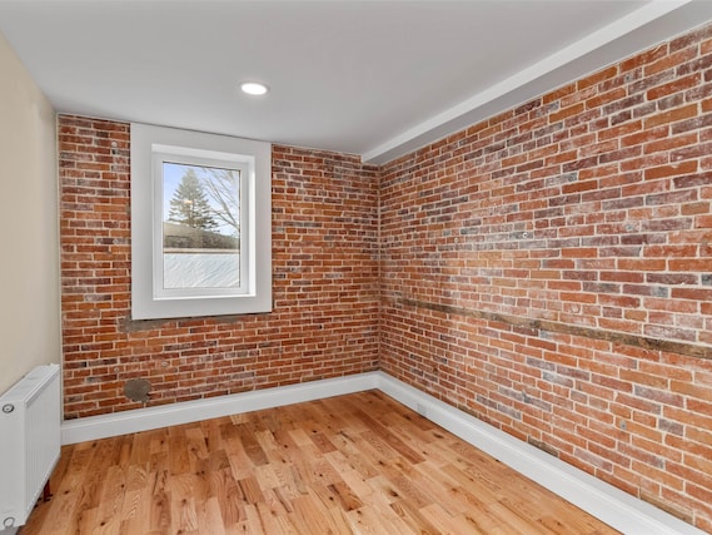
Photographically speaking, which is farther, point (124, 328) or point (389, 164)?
point (389, 164)

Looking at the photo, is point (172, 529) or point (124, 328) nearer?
point (172, 529)

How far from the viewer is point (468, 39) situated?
1911 millimetres

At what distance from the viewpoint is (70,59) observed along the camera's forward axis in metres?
2.11

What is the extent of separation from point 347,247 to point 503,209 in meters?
1.76

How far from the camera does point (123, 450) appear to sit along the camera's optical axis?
2.77 metres

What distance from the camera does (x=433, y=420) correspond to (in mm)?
3183

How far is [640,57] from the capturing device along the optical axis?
1.86m

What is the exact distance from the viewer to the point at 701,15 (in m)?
1.59

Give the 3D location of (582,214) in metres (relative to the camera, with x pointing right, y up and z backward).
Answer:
(1.28, 0.30, -2.12)

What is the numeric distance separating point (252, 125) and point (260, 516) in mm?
2749

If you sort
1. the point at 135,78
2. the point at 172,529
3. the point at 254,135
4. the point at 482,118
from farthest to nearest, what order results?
1. the point at 254,135
2. the point at 482,118
3. the point at 135,78
4. the point at 172,529

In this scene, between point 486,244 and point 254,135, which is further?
point 254,135

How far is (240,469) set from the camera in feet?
8.25

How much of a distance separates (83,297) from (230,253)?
117 centimetres

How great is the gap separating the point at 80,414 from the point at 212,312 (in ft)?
3.93

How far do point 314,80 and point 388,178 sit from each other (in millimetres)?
1719

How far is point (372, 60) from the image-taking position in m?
2.11

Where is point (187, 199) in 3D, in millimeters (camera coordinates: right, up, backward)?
(-1495, 599, -3375)

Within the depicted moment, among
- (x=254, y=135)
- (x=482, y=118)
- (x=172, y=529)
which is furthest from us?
(x=254, y=135)

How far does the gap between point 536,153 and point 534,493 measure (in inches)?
81.1

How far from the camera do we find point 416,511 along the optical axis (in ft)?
6.81

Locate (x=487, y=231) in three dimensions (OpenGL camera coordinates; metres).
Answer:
(0.96, 0.27, -2.75)
